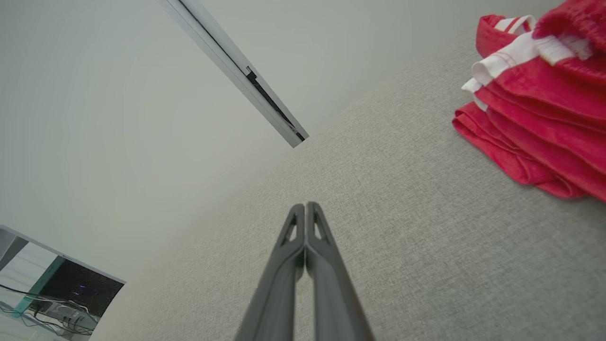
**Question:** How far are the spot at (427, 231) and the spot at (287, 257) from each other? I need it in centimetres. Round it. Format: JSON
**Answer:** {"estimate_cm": 13}

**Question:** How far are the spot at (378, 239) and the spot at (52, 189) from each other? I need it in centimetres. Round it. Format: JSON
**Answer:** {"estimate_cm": 103}

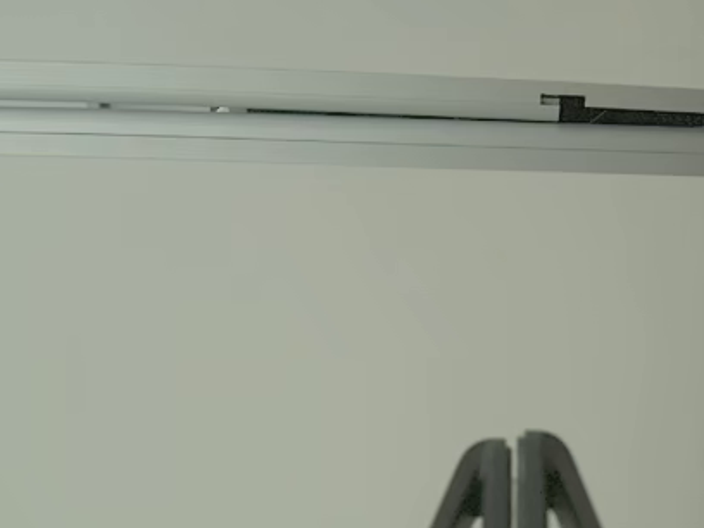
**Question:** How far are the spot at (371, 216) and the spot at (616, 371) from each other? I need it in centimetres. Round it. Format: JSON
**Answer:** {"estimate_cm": 25}

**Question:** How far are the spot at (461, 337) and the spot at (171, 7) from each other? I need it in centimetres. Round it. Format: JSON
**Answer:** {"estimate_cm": 34}

